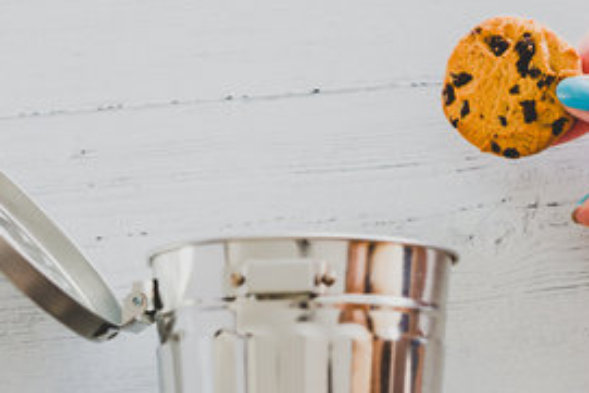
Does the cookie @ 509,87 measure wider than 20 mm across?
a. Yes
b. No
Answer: a
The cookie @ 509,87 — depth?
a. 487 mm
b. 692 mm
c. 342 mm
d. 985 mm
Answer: b
